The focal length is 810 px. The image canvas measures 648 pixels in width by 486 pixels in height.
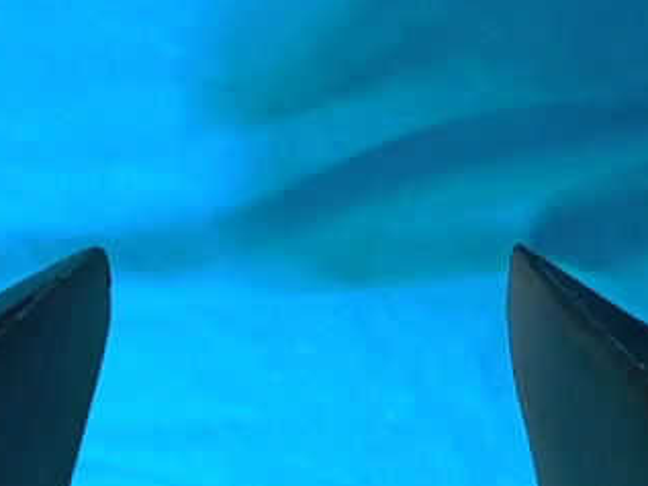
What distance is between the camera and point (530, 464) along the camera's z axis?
0.196m

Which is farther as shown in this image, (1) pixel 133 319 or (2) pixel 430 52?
(1) pixel 133 319

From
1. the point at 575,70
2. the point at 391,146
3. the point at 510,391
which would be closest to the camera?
the point at 575,70

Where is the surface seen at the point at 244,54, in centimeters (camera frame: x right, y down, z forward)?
(-1.5, -3.7, 15.3)

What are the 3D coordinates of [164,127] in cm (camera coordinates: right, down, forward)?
(-3.4, -2.5, 17.0)

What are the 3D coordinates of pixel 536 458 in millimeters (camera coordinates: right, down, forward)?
(34, 34, 130)

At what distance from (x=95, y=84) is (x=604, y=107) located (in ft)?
0.338

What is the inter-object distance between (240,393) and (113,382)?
4.0 centimetres

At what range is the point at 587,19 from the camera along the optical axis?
129mm

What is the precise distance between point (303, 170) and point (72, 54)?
5.5 cm

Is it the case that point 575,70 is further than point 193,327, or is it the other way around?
point 193,327

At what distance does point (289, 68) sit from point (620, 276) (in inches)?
2.99

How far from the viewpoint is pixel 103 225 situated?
0.639 ft

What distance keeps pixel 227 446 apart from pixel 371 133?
11.4cm

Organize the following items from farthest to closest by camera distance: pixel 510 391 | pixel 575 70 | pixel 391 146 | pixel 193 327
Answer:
pixel 193 327, pixel 510 391, pixel 391 146, pixel 575 70

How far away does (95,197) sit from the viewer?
0.190 meters

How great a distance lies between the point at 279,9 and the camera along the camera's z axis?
0.145 meters

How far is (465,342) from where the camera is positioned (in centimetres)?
17.9

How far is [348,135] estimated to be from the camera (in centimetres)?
15.7

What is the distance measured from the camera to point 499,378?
18.2cm

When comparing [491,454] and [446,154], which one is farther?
[491,454]

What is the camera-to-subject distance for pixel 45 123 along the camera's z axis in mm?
181

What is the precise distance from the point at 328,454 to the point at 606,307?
121mm
